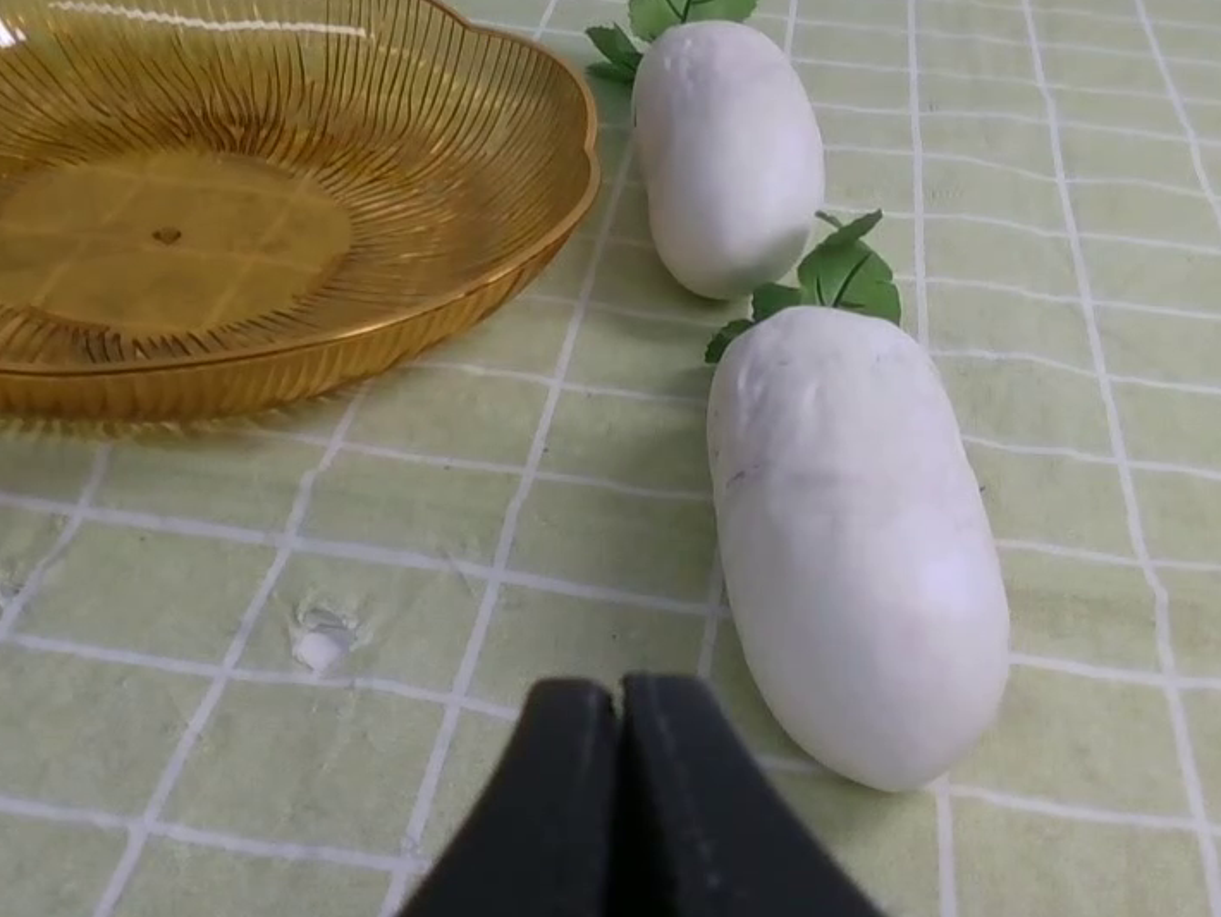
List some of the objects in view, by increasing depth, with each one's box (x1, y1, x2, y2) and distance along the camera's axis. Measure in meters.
- white radish: [707, 305, 1009, 791]; 0.293 m
- white radish: [633, 21, 825, 299]; 0.442 m

